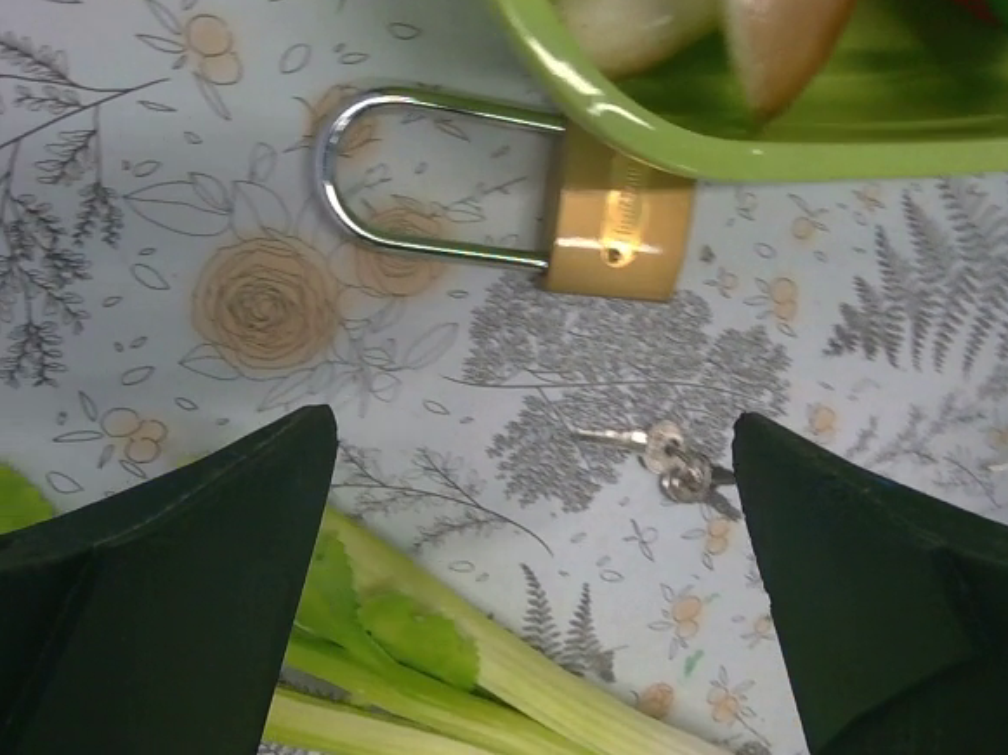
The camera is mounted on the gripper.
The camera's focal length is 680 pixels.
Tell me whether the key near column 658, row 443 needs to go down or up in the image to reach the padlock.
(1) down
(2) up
2
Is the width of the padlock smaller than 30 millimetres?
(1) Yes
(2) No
2
